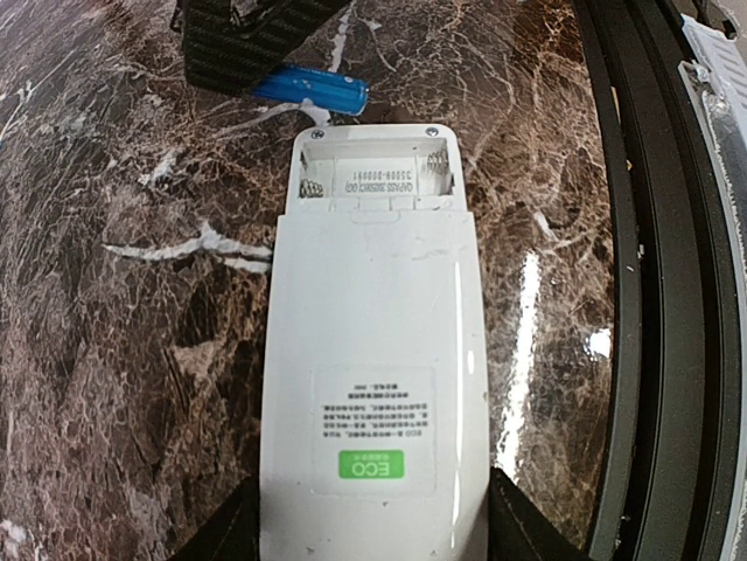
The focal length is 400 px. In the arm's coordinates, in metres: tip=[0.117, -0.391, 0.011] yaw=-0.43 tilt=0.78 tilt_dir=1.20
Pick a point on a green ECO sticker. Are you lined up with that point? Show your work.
Green ECO sticker: at (358, 464)
Going straight down, the gripper lands at: (373, 494)
Error right in the image ≈ -0.002 m
Error up in the image ≈ 0.009 m
Image right, in the arm's axes = (cos(yaw), sin(yaw)) = (cos(-0.43), sin(-0.43)) = (0.909, -0.417)
Image up, in the arm's axes = (-sin(yaw), cos(yaw)) = (0.417, 0.909)
Move = error right × image right + error up × image up = -0.002 × (0.909, -0.417) + 0.009 × (0.417, 0.909) = (0.002, 0.009) m
Target = tip + move = (0.117, -0.391) + (0.002, 0.009) = (0.119, -0.382) m
Length of the move = √(0.002² + 0.009²) = 0.009 m
Lined up (within 0.02 m)? 0.009 < 0.02, so yes
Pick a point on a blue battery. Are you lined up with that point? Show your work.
Blue battery: at (333, 92)
Going straight down, the gripper lands at: (373, 494)
Error right in the image ≈ -0.005 m
Error up in the image ≈ 0.093 m
Image right, in the arm's axes = (cos(yaw), sin(yaw)) = (cos(-0.43), sin(-0.43)) = (0.909, -0.417)
Image up, in the arm's axes = (-sin(yaw), cos(yaw)) = (0.417, 0.909)
Move = error right × image right + error up × image up = -0.005 × (0.909, -0.417) + 0.093 × (0.417, 0.909) = (0.034, 0.087) m
Target = tip + move = (0.117, -0.391) + (0.034, 0.087) = (0.151, -0.304) m
Length of the move = √(0.034² + 0.087²) = 0.093 m
Lined up (within 0.02 m)? 0.093 ≥ 0.02, so no
